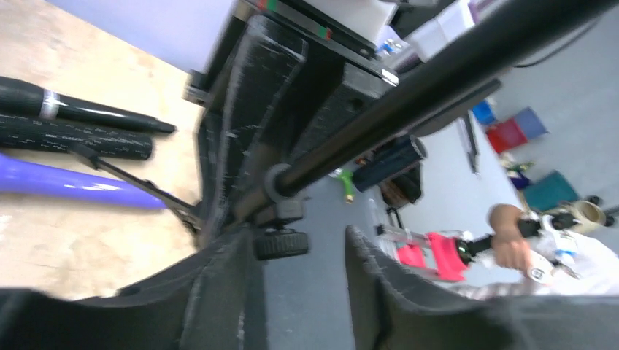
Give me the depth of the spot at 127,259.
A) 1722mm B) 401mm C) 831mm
B)
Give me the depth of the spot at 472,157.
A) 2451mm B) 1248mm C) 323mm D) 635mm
D)
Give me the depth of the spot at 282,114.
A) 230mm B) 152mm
B)
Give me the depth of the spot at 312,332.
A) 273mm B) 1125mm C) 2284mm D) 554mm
D)
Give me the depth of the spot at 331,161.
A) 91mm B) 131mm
A)
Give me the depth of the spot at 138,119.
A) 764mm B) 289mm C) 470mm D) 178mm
C)
